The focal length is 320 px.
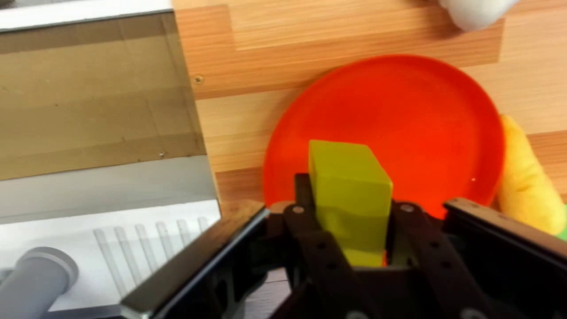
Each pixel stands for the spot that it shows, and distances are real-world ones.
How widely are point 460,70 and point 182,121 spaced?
0.847 feet

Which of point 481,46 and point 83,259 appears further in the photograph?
point 83,259

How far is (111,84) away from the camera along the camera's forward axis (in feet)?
1.059

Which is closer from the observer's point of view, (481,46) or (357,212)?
(357,212)

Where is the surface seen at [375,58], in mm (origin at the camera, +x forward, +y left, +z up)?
(225, -63, 71)

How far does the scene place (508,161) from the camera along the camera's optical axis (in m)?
0.246

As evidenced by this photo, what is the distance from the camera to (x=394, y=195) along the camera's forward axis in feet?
0.921

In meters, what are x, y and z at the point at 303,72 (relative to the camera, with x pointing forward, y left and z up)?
(0.235, -0.014, 0.064)

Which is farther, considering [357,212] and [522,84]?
[522,84]

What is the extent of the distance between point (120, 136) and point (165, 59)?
0.331ft

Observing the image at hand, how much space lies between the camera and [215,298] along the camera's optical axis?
0.091 meters

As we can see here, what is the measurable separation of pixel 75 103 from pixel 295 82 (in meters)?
0.238

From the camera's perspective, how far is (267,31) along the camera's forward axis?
0.223 m

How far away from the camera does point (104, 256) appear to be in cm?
31.4

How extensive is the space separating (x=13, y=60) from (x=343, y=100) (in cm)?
30.8

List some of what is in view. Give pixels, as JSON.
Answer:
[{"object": "yellow plush toy", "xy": [530, 183]}]

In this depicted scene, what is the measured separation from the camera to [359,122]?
25.3cm

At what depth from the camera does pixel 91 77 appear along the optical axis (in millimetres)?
318
